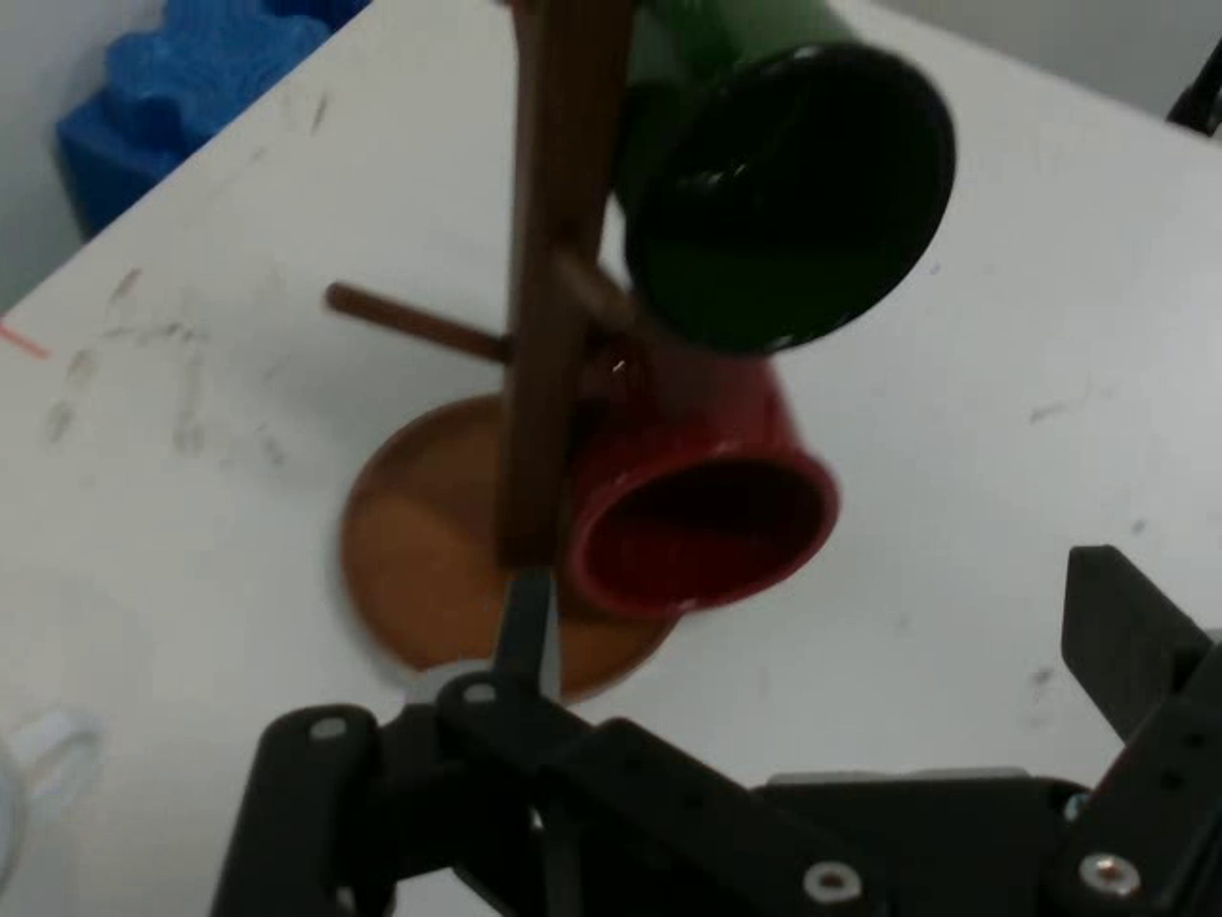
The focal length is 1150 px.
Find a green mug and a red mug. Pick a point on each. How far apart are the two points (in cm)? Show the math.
Green mug: pixel (787, 161), depth ≈ 32.7 cm
Red mug: pixel (701, 501), depth ≈ 45.1 cm
Difference across the image ≈ 10.2 cm
Depth difference = 45.1 - 32.7 = 12.4 cm
Distance = √(difference across the image² + depth difference²) = √(10.2² + 12.4²) = 16.1 cm
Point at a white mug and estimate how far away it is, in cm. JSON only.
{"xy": [52, 753], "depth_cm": 37.8}
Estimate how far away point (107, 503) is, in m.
0.468
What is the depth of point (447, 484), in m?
0.477
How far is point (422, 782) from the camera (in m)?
0.127
